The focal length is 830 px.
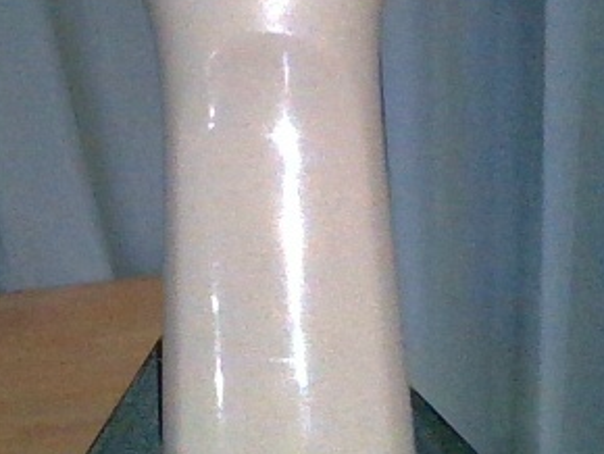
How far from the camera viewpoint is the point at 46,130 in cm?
72.1

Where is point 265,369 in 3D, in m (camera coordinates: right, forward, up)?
(-0.003, 0.073, -0.012)

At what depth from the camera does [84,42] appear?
0.710m

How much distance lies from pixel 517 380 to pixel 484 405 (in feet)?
0.160

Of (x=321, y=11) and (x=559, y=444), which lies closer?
(x=321, y=11)

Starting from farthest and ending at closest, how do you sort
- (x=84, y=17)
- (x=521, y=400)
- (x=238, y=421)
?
1. (x=521, y=400)
2. (x=84, y=17)
3. (x=238, y=421)

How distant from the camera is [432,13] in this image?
0.711 m

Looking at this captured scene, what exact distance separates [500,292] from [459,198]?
11.4 centimetres

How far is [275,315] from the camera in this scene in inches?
2.94

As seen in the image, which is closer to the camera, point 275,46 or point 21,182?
point 275,46

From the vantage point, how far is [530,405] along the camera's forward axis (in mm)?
880

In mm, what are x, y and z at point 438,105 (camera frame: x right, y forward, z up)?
(118, 746, 108)

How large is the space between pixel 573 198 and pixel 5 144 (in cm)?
51.3

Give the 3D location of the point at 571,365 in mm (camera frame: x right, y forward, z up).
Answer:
(267, 881, -138)

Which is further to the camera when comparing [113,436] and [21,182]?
[21,182]

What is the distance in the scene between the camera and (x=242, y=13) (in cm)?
8.4

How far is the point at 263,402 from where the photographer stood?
0.072 metres

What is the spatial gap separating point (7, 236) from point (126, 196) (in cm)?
12.0

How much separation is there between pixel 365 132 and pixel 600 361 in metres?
0.868

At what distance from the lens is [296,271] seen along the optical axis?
0.249 ft

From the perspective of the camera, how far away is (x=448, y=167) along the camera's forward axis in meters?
0.781

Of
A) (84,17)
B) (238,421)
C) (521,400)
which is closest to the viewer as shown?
(238,421)

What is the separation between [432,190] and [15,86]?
0.386 meters
